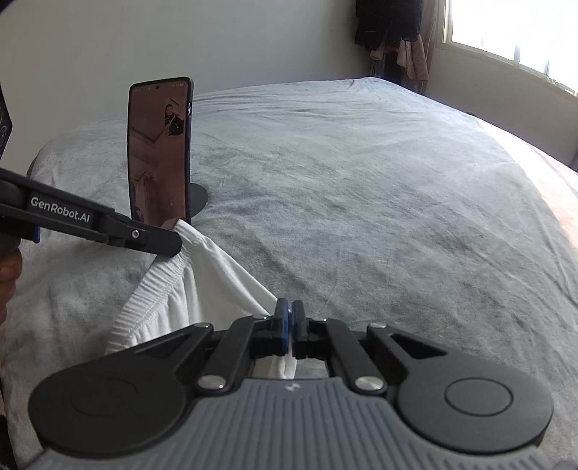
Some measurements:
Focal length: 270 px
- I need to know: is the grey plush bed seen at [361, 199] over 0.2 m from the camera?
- yes
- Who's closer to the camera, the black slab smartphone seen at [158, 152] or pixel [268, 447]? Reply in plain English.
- Pixel [268, 447] is nearer.
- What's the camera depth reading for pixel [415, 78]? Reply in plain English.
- About 1.897 m from the camera.
